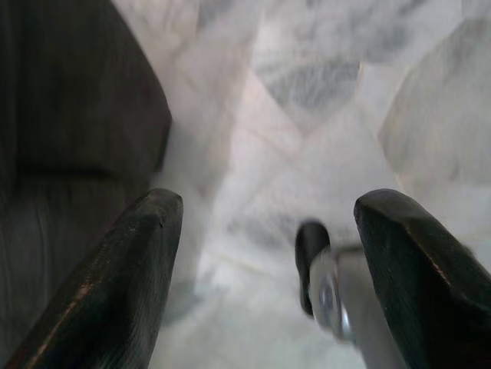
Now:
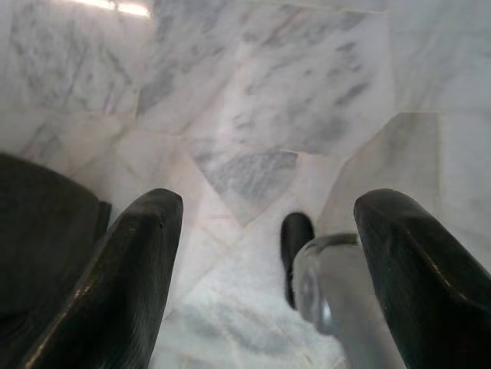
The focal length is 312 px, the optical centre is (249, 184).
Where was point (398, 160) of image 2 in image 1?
[464, 68]
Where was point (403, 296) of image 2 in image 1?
on the gripper
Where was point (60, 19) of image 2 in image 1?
out of view
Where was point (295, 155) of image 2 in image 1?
[357, 65]
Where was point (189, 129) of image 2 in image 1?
[249, 42]
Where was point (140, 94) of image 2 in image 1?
[201, 9]
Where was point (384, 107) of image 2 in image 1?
[450, 15]
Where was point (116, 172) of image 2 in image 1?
[176, 86]
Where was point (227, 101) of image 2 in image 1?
[288, 13]
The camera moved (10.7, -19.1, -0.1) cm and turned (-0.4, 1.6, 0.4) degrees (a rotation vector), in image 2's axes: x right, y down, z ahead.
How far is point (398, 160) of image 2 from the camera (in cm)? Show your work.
Match in image 1: (464, 68)
Lens distortion: small
With the camera's turn undone = (464, 68) rotated by (0.4, -1.6, -0.4) degrees = (451, 66)
Shift in y = 66 − 160 = -94 px
Pixels from centre = 66 − 184 = -118 px
Depth = (focal length × move down − pixels from centre × move ahead) / shift = (312 × (-19.1) − (-118) × (-0.1)) / (-94) = (-5959.2 − 11.8) / (-94) = -5971 / (-94) = 63.5 cm
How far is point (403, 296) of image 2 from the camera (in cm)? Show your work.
Match in image 1: it moves with the camera, so can't triangulate
Estimated depth ≈ 7.2 cm
